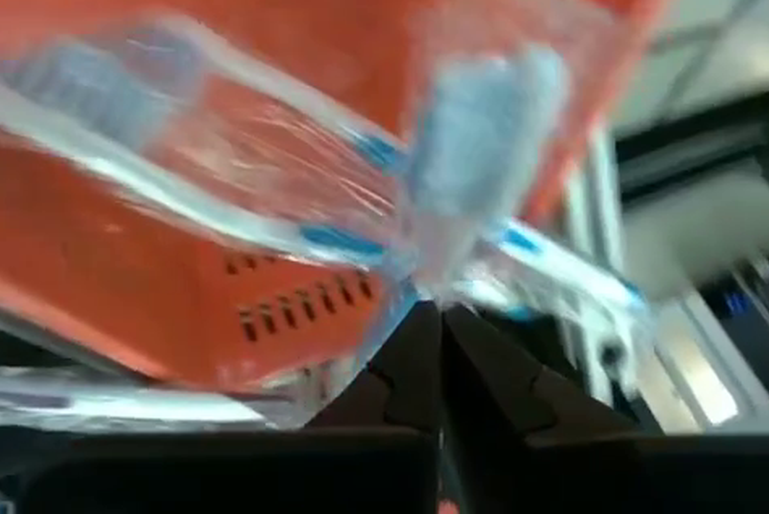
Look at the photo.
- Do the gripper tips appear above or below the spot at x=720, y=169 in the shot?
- below
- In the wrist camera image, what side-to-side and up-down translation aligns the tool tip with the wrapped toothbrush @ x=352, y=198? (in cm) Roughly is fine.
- left: 2 cm, up: 2 cm
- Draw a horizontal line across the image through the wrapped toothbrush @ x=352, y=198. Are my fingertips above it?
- no
